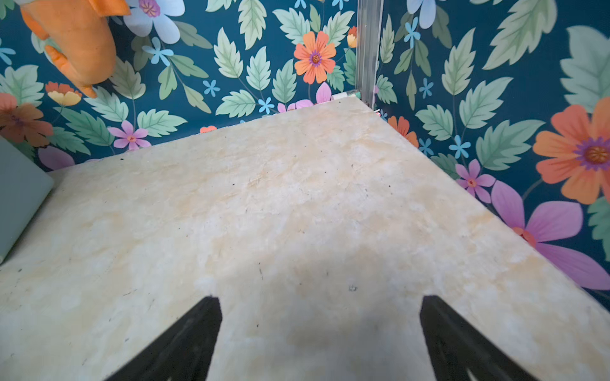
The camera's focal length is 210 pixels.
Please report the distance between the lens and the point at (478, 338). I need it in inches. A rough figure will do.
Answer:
The depth of the point at (478, 338) is 3 in.
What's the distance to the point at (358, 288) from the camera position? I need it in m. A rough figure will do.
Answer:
The depth of the point at (358, 288) is 0.19 m.
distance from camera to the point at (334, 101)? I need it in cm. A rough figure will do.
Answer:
From the viewpoint of this photo, the point at (334, 101) is 47 cm away.
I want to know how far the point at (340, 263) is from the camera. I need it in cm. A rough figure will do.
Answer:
In this image, the depth of the point at (340, 263) is roughly 21 cm.
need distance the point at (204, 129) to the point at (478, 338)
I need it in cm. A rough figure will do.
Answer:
The actual distance between the point at (204, 129) and the point at (478, 338) is close to 47 cm.
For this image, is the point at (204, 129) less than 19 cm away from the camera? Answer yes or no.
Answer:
No
